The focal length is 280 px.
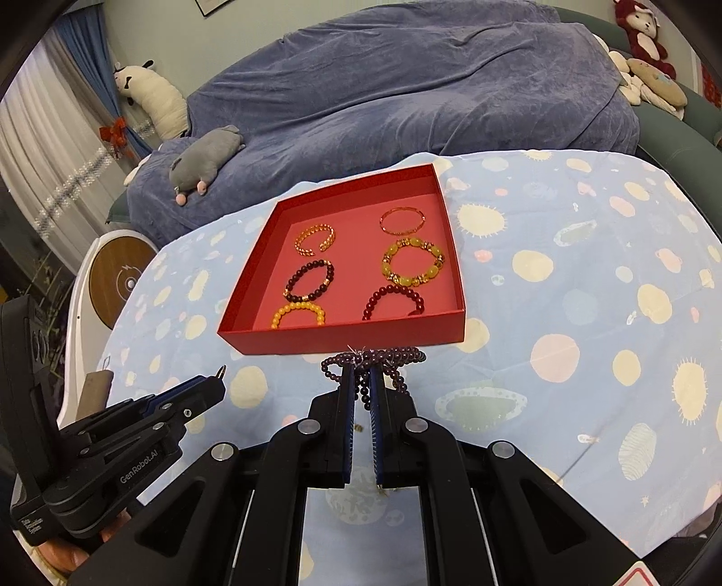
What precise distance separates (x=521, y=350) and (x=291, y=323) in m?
0.236

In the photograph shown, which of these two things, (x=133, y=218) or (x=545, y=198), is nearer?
(x=545, y=198)

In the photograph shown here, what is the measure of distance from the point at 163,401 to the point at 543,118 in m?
1.070

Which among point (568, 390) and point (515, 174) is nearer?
point (568, 390)

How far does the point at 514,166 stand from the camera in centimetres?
36.1

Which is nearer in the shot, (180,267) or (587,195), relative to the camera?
(587,195)

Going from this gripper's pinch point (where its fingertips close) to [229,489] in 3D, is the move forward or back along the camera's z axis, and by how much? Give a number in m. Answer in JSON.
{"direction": "back", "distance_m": 0.075}

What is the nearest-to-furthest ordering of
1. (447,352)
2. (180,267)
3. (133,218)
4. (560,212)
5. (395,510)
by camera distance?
1. (395,510)
2. (447,352)
3. (560,212)
4. (180,267)
5. (133,218)

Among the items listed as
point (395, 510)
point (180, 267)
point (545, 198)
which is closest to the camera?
point (395, 510)

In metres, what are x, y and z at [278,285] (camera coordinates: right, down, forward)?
(-0.109, -0.024, 0.351)

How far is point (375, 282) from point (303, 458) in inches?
9.69

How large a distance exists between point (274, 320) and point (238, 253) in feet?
0.673

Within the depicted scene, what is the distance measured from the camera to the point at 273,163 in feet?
2.871

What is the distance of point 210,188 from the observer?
94.8 cm

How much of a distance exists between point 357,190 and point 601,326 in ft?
1.143

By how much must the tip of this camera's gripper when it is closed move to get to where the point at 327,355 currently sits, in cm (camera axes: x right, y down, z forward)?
(-3.5, 1.4, 13.7)

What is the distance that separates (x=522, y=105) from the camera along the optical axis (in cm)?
62.5

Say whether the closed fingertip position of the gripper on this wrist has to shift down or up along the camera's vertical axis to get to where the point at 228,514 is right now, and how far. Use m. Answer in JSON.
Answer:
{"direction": "down", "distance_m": 0.017}

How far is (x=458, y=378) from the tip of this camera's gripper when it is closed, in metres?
0.117

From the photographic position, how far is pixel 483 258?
27.4cm

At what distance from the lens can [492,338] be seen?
22.3cm

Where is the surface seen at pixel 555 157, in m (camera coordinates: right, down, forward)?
(0.334, -0.253, 0.348)

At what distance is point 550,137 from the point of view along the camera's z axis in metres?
0.634

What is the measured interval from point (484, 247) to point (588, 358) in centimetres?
16.2

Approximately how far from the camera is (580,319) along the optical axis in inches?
7.84

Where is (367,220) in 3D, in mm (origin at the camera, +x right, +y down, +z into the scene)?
(7, -114, 374)

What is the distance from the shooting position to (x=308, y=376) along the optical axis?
25.9cm
